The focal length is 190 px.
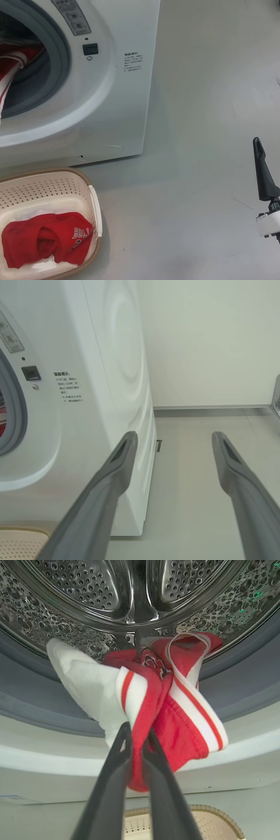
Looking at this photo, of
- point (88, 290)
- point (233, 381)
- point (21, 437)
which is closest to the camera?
point (88, 290)

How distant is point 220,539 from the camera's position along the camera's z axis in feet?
1.521

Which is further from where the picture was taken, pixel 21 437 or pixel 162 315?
pixel 162 315

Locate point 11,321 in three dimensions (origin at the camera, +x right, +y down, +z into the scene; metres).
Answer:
(-0.163, -0.125, 0.269)

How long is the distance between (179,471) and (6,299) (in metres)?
0.635

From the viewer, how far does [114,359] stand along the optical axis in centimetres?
37.4

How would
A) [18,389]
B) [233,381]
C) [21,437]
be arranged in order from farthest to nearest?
[233,381]
[21,437]
[18,389]

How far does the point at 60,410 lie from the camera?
0.308m

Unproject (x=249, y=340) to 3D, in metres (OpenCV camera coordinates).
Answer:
(0.430, -0.320, 0.729)

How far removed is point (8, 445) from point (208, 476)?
57.7 centimetres

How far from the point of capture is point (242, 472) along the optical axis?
7.9 cm

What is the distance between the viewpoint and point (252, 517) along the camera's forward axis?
0.059 meters

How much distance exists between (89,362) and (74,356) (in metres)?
0.020

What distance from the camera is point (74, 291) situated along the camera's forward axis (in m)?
0.244

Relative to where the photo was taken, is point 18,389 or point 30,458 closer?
point 18,389

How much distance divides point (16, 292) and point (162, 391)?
0.716m

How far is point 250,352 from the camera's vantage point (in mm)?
750

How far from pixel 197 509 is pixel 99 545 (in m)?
0.573

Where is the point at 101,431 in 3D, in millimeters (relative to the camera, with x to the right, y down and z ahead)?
(-62, 18, 319)

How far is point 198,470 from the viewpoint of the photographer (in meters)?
0.689

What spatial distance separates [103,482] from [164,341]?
803 millimetres

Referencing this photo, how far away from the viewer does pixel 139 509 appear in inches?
19.04

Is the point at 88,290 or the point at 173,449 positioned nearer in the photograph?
the point at 88,290
